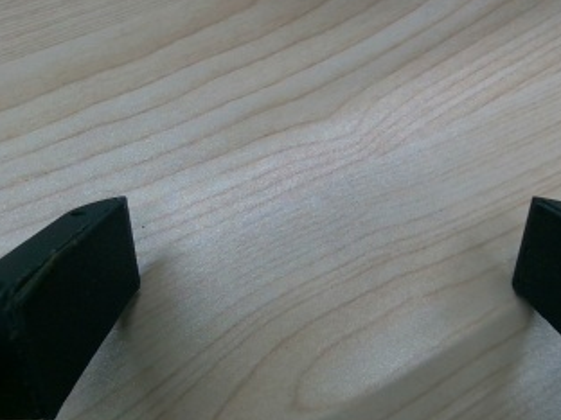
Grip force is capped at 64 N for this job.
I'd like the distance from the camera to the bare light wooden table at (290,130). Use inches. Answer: 6.0
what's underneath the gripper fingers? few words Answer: a light wood surface
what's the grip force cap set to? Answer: 64 N
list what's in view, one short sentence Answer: Two dark gripper fingers and a light wood surface are in view.
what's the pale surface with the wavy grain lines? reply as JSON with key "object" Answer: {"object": "wooden tabletop"}
